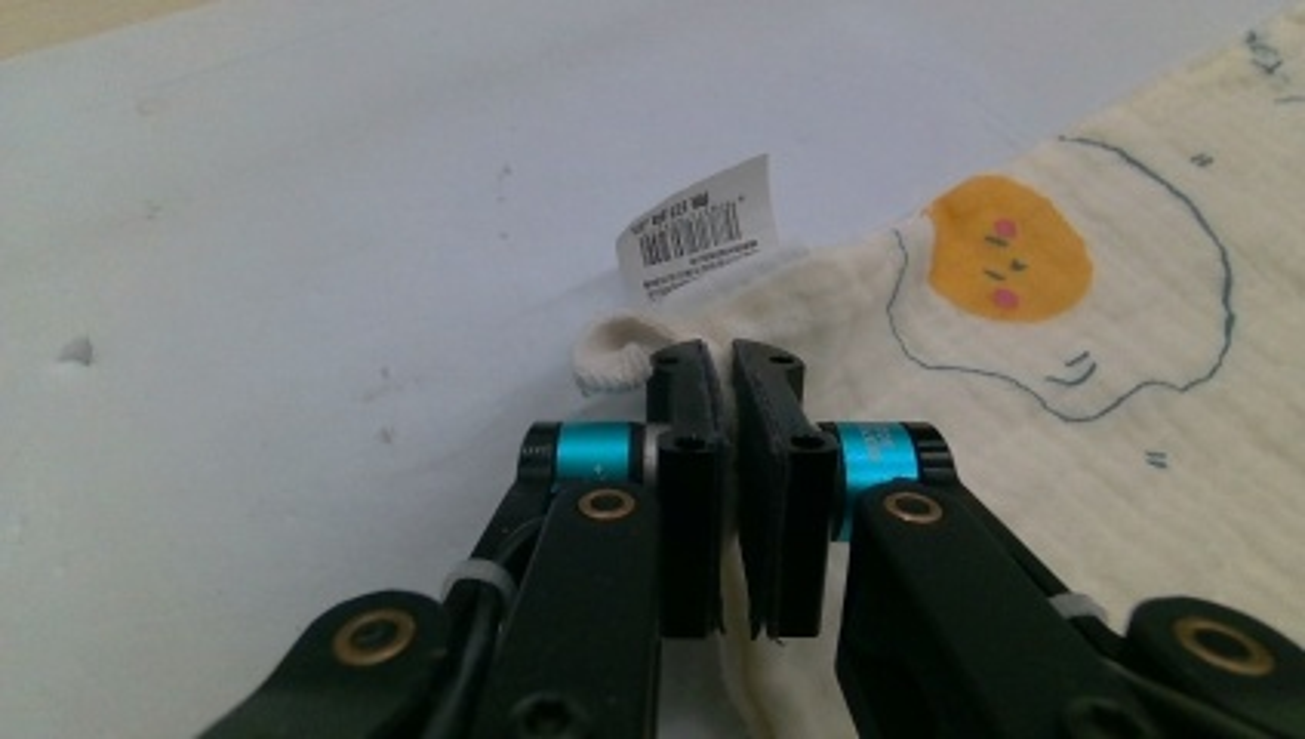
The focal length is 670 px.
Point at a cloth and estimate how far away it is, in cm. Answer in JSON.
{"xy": [1063, 318], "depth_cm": 12.9}
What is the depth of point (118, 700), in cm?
9.2
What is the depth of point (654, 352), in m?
0.10
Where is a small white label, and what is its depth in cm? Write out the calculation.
Location: (709, 226)
Edge pixels: (620, 269), (771, 200)
Size in the image = √((771 - 620)² + (269 - 200)²) = 166 px
True size ≈ 2.9 cm
Distance = focal length · true size / size in the image = 670 · 2.9 / 166 = 11.7 cm
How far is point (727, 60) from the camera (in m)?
0.16
